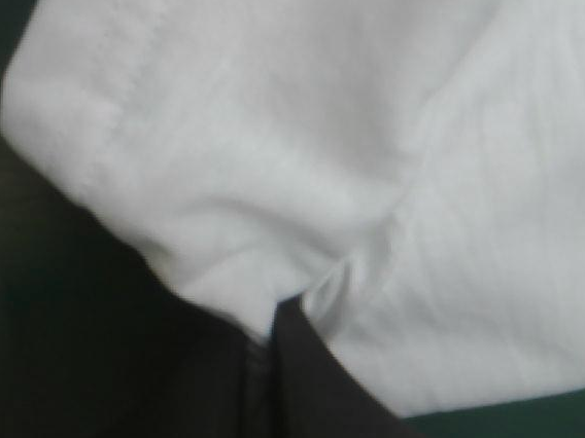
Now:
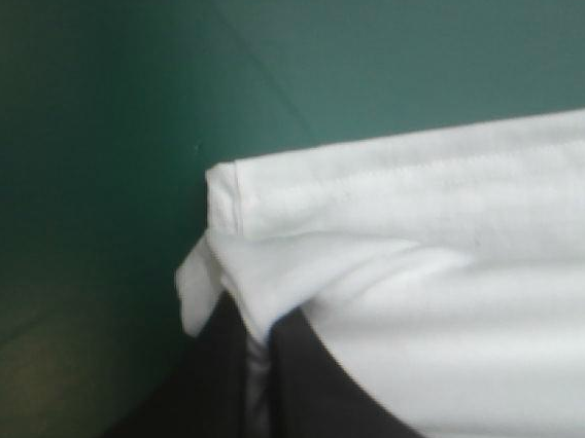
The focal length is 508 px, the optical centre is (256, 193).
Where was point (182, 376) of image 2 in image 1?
on the gripper
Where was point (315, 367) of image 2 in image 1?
on the gripper
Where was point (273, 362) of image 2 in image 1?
on the gripper
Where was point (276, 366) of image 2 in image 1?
on the gripper
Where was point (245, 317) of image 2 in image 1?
moved
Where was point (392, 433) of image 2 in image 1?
on the gripper
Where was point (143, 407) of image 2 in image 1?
on the gripper
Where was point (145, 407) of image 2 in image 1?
on the gripper
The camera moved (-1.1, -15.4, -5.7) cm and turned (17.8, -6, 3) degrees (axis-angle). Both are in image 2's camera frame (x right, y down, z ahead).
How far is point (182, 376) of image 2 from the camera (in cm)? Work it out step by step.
Match in image 1: it moves with the camera, so can't triangulate
Depth by eye ≈ 8.0 cm
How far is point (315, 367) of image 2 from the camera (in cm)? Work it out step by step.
Match in image 1: it moves with the camera, so can't triangulate
Depth by eye ≈ 8.3 cm
